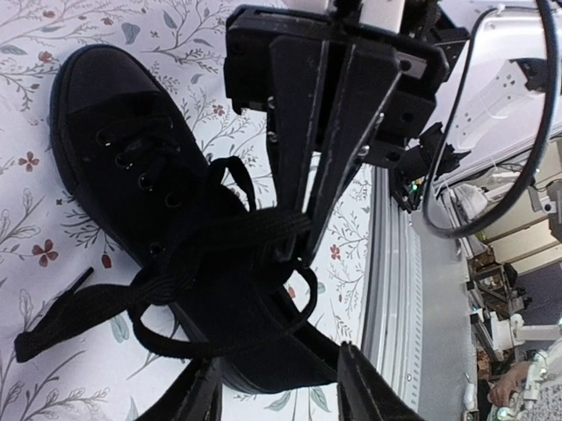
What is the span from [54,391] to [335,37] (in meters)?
0.204

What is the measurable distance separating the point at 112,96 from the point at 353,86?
0.123 metres

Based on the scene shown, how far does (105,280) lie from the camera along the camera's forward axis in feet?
0.470

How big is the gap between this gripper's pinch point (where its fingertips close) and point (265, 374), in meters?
0.066

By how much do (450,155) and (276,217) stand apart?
1.589 ft

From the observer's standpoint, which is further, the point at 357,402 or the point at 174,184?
the point at 174,184

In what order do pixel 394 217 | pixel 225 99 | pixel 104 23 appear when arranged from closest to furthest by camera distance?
pixel 104 23 → pixel 225 99 → pixel 394 217

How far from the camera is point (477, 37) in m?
0.182

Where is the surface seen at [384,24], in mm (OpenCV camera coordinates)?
(47, -80, 110)

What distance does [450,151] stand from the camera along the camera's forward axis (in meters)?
0.453

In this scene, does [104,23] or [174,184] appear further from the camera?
[104,23]

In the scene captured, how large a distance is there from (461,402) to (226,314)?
0.612 metres

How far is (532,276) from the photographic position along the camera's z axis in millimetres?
2564

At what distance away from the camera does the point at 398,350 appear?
0.328m

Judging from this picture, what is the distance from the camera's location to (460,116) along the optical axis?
1.345ft

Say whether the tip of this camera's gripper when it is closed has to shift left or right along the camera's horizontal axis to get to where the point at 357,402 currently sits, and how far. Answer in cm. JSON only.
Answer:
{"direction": "right", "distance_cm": 2.1}

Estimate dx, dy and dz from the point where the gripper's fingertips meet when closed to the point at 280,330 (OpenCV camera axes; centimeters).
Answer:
(0.1, 1.0, 4.7)

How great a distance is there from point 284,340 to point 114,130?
0.137 meters

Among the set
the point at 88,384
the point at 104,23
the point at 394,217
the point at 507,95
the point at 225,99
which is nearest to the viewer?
the point at 88,384

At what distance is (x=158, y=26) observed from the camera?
0.806 feet

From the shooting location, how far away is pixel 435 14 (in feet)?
0.513

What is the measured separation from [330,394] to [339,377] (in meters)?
0.170

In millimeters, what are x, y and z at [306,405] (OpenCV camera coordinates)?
(23, 159, 203)

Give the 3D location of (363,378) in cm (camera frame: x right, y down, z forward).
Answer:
(2.3, 4.6, 6.9)

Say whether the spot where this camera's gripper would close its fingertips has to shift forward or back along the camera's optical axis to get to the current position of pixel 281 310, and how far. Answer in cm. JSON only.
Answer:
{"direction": "forward", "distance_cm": 5.6}

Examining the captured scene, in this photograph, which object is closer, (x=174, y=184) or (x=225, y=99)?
(x=174, y=184)

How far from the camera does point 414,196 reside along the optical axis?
22.54 inches
